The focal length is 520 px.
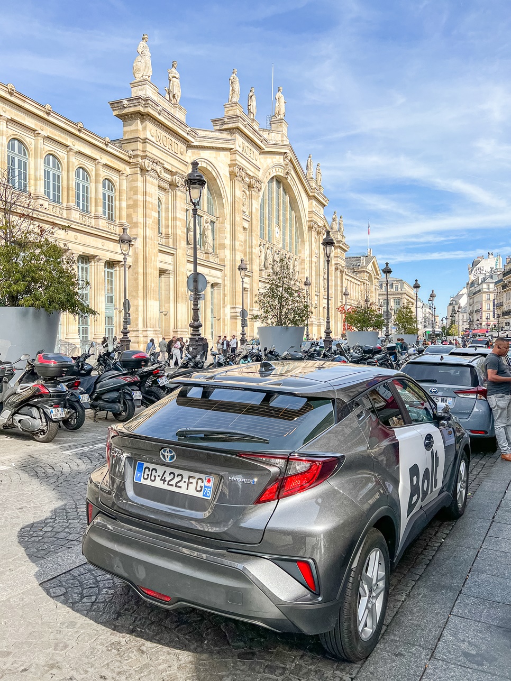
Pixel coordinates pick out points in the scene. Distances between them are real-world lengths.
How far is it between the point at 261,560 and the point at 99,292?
28.8 meters

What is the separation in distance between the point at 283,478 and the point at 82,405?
723cm

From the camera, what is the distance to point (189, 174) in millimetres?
15039

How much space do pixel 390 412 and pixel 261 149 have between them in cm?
5074

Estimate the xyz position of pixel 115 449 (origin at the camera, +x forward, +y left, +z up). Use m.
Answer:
(2.97, 0.80, -0.62)

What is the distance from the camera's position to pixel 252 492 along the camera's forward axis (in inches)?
96.0

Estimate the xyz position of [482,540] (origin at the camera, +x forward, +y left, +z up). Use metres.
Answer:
(4.29, -1.87, -1.64)

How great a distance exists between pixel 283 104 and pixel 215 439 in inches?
2551

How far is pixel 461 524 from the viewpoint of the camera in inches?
184

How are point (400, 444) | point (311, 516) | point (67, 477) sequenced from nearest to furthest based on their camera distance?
point (311, 516), point (400, 444), point (67, 477)

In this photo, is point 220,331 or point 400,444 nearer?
point 400,444

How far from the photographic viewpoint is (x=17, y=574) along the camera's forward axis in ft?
11.7

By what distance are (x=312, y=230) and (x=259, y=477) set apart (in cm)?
6559

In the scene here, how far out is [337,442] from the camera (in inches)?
105

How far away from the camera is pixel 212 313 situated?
141 ft

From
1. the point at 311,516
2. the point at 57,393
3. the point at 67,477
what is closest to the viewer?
the point at 311,516

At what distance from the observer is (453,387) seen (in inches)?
302

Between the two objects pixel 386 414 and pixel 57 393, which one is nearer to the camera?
pixel 386 414

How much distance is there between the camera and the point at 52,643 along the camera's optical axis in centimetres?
276

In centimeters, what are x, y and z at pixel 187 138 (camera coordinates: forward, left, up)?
(3559, 464, 1378)

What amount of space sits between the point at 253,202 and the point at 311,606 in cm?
4744

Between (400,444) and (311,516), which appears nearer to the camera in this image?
(311,516)

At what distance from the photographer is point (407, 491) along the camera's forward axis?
3303 mm
